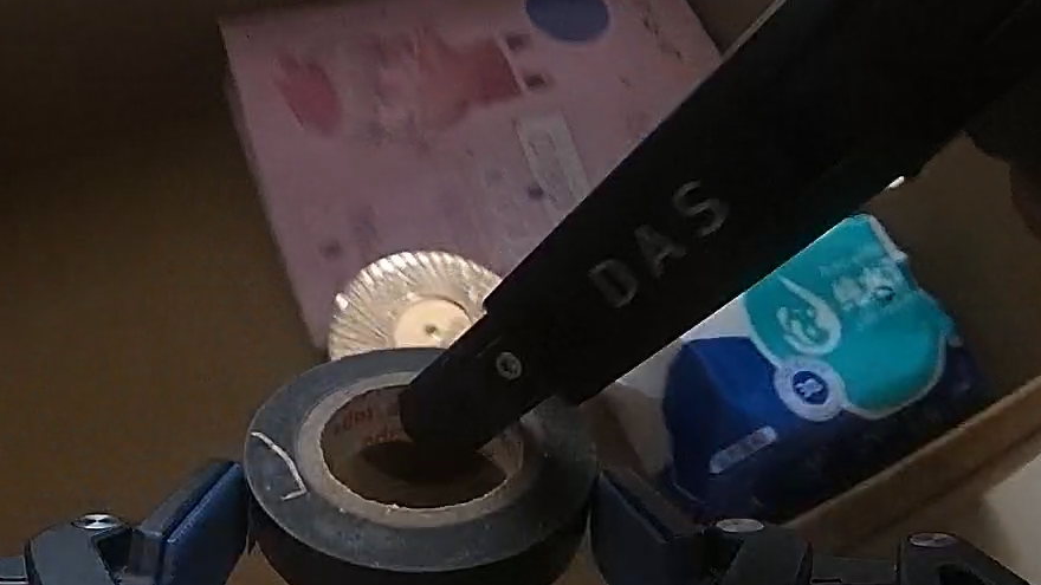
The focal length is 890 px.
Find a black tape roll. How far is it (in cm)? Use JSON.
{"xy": [367, 544], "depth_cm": 12.1}
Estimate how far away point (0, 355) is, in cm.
28.4
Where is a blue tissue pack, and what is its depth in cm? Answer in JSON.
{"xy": [833, 369], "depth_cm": 21.8}
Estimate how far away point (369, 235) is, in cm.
29.4
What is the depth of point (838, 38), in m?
0.076
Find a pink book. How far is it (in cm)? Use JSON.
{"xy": [452, 117], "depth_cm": 31.3}
